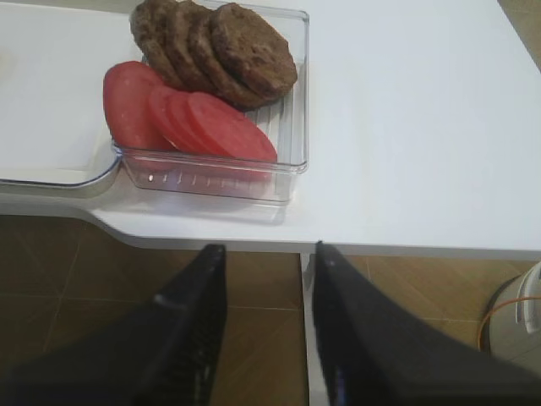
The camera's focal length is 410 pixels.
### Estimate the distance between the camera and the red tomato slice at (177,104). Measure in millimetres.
291 millimetres

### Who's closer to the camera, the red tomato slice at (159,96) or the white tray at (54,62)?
the red tomato slice

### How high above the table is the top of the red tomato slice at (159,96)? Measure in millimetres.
59 millimetres

